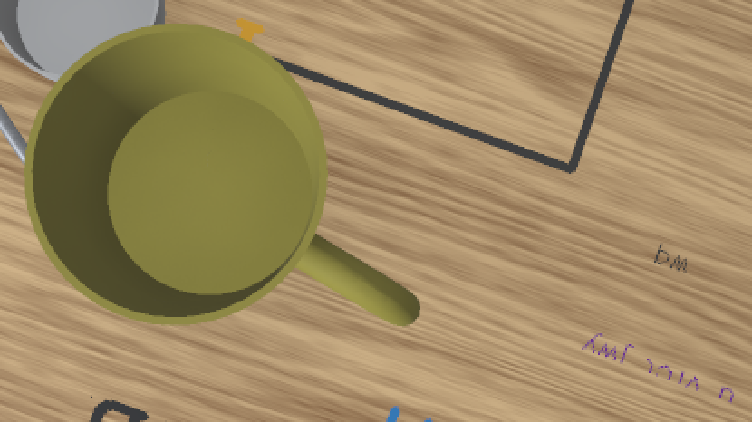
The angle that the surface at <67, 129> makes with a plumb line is 0°.
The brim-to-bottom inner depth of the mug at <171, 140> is 8.0 cm.
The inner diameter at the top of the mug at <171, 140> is 6.7 cm.
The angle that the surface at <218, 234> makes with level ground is 0°.
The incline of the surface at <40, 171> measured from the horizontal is 89°.
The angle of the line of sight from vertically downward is 5°.
